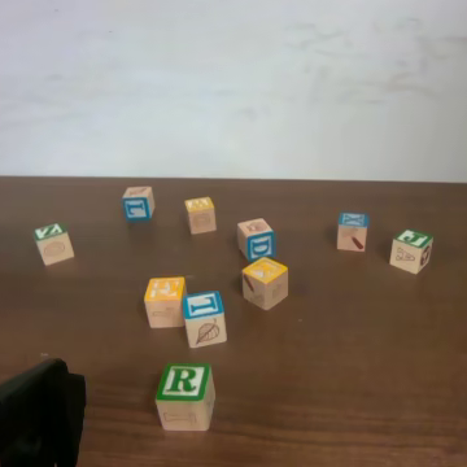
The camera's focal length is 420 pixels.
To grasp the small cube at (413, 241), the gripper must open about 3.7 centimetres.
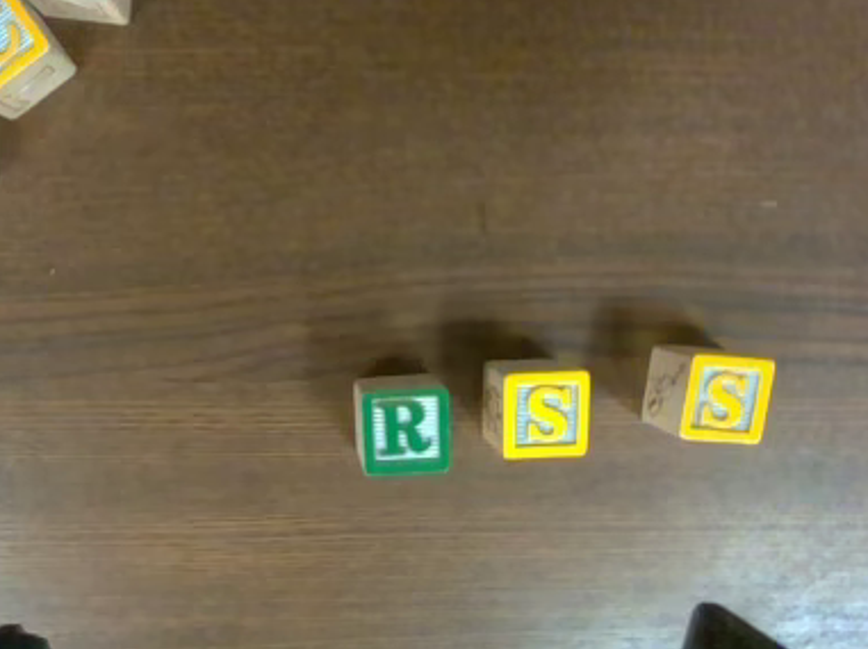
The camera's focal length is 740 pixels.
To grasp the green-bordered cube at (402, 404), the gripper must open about 3.2 centimetres.
